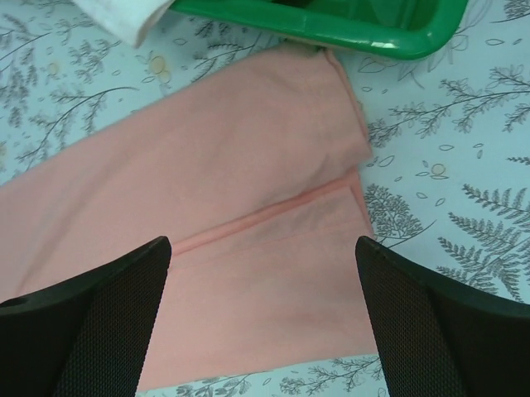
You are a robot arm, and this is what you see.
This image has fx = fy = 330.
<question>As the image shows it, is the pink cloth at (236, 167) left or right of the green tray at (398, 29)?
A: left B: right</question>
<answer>A</answer>
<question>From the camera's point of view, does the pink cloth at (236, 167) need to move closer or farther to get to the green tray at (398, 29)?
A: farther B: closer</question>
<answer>B</answer>
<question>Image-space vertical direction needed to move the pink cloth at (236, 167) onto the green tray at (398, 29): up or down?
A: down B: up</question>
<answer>B</answer>
